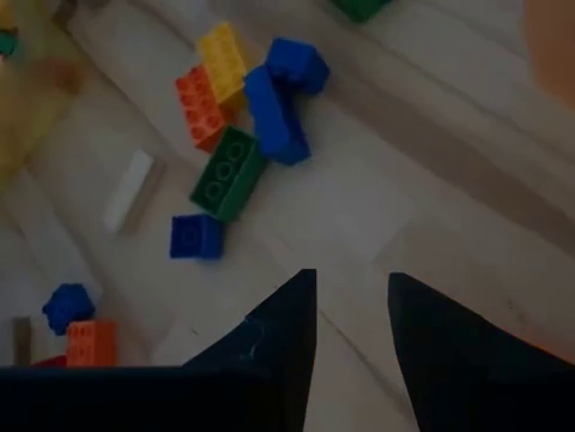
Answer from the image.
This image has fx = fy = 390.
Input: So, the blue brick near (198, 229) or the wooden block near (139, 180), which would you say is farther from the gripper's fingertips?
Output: the wooden block
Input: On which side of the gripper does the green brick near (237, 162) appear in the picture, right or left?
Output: left
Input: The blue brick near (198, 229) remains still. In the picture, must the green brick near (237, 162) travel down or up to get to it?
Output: down
